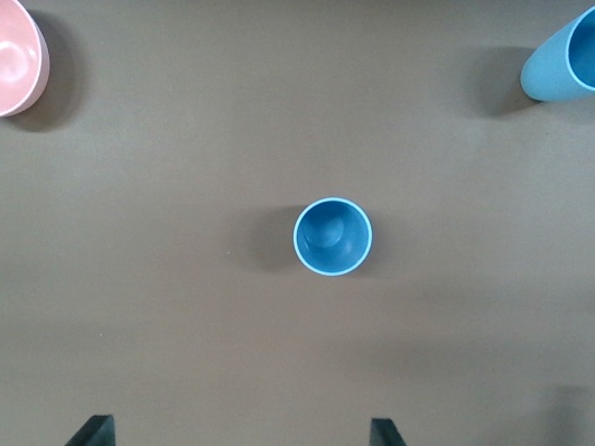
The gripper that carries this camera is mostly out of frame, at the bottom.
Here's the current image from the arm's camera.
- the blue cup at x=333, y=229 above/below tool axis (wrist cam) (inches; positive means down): -3
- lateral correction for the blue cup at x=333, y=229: right
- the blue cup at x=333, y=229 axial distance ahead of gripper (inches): 15
